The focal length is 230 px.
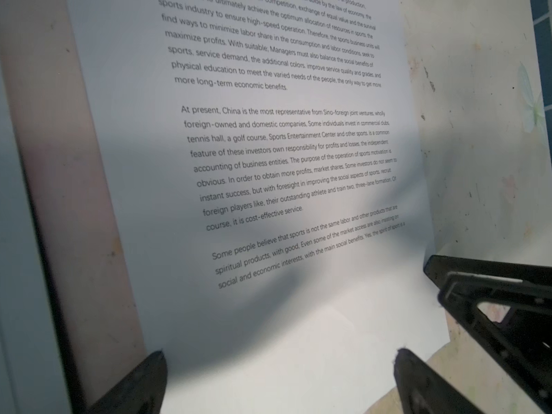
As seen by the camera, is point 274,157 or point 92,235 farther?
point 274,157

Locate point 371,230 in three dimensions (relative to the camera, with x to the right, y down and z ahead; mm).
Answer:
(66, 16, 158)

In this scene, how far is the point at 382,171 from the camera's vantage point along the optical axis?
16.8 centimetres

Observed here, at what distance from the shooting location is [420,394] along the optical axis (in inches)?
2.65

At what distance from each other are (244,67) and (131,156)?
7.0 centimetres

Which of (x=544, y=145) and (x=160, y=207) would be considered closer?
(x=160, y=207)

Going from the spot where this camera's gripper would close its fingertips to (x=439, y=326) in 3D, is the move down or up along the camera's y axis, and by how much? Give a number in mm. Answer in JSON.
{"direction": "down", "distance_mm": 37}

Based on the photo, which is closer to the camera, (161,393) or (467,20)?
(161,393)

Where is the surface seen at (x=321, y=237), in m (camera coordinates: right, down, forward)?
(0.027, 0.018, 0.138)

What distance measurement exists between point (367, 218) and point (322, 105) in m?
0.075

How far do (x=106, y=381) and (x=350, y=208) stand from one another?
0.473ft

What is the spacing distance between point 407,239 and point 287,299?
0.112 meters

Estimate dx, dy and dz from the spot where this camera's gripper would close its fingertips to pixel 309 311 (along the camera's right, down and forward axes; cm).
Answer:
(1.9, -0.1, 3.9)

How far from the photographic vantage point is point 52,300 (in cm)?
8.0

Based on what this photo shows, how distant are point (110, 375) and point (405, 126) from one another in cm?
22.6

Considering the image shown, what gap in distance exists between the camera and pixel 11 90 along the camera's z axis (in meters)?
0.082

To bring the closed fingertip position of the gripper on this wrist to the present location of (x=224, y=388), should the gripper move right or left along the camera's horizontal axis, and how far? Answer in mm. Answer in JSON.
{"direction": "left", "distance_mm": 24}

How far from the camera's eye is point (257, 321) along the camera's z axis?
114mm

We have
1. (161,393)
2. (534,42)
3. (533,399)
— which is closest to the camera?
(161,393)

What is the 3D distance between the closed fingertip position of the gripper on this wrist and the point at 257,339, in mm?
26

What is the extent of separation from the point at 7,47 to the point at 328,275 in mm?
161

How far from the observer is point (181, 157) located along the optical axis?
0.106 m

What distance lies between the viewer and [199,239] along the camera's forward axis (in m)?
0.106

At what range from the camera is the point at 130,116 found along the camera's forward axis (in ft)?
0.322

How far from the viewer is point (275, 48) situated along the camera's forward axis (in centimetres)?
13.4

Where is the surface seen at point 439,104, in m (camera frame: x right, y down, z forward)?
(0.146, -0.085, 0.211)

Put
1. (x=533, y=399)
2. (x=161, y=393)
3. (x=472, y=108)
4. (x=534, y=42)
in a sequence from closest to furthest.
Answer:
1. (x=161, y=393)
2. (x=533, y=399)
3. (x=472, y=108)
4. (x=534, y=42)
